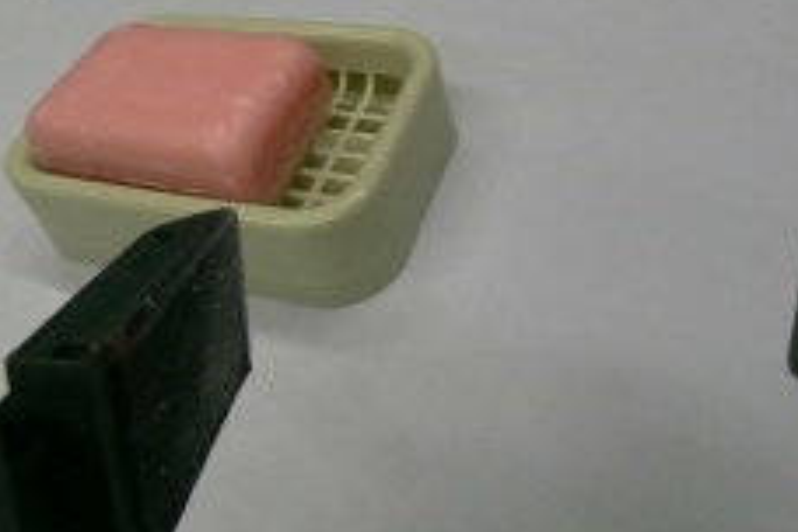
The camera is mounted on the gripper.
Q1. So how long's the pink soap bar at column 187, row 110? [cm] Roughly is fine. Answer in a sentence.
A1. It comes to about 8 cm.

